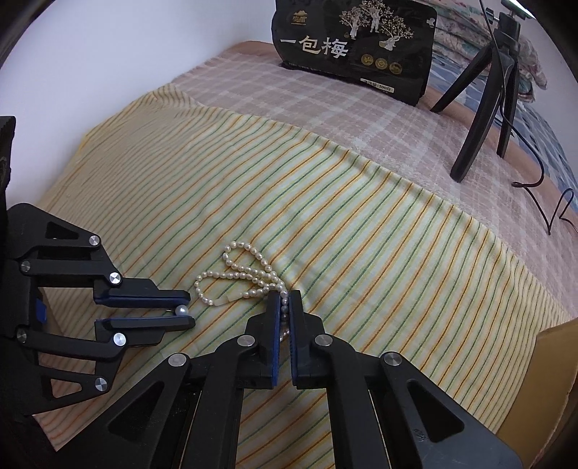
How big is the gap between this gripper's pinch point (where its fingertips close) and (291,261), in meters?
0.024

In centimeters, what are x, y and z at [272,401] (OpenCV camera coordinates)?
(-0.6, 8.4, 9.3)

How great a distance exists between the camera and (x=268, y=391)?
0.314 ft

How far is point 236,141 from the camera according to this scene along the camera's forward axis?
0.606ft

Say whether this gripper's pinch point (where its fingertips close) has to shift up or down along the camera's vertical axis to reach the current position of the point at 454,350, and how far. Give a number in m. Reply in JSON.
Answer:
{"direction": "down", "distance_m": 0.031}

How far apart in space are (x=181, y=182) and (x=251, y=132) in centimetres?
8.0

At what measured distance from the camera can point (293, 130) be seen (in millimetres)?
185

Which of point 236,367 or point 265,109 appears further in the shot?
point 265,109

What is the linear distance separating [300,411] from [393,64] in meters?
0.343

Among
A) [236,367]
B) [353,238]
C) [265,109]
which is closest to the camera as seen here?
[236,367]

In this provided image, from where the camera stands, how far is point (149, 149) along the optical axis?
0.197 meters

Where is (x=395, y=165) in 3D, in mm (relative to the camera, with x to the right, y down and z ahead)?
(92, -62, 161)

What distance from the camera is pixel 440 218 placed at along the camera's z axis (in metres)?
0.133

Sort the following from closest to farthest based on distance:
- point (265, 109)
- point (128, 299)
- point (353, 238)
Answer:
point (128, 299) → point (353, 238) → point (265, 109)

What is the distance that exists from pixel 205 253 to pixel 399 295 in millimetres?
121

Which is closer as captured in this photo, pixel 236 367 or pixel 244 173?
pixel 236 367

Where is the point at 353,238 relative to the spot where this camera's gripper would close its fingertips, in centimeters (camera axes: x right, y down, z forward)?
(4.2, -3.7, 0.3)

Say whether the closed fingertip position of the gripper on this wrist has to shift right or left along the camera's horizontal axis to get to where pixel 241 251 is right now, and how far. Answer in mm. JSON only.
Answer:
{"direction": "left", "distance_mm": 28}

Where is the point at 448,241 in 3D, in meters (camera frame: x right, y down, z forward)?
(0.114, 0.002, 0.124)

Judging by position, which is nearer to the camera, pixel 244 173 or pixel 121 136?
pixel 244 173

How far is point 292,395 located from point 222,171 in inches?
6.41

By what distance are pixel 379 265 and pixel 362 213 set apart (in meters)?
0.037

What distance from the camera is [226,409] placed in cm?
4.5

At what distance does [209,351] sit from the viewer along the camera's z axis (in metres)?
0.108

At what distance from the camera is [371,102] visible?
0.691 feet

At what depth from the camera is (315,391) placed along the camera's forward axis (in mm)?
94

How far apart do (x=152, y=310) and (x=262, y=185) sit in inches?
4.59
